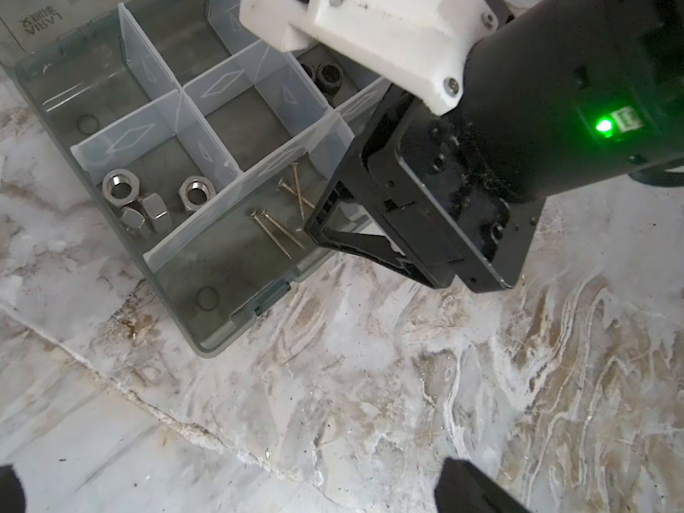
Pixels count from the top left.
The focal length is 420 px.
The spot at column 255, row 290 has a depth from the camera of 28 centimeters.
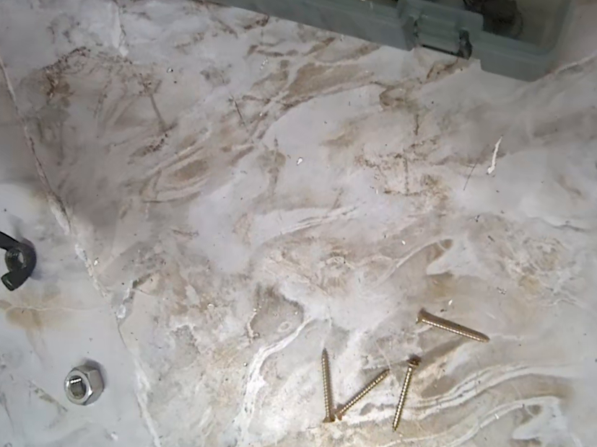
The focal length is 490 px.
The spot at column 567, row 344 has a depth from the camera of 23 centimeters.
